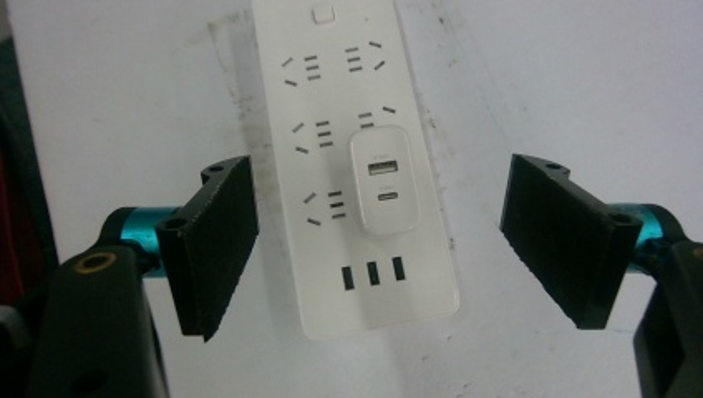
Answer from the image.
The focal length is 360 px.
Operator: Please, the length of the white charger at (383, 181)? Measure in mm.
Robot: 47 millimeters.
